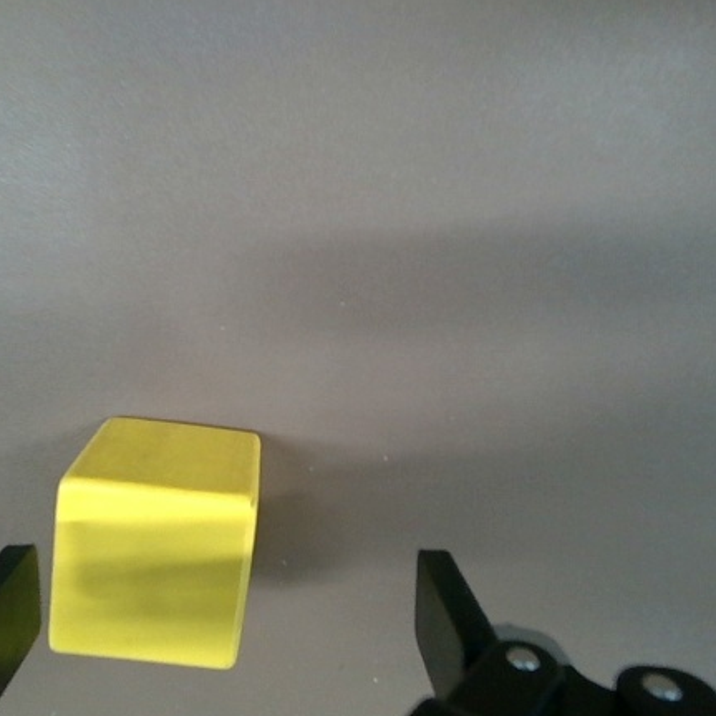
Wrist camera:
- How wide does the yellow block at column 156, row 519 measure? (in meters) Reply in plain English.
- To fit around the yellow block at column 156, row 519, the fingers should spread 0.048 m.
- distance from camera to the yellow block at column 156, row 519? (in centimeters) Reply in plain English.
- The distance from the camera to the yellow block at column 156, row 519 is 15.9 cm.
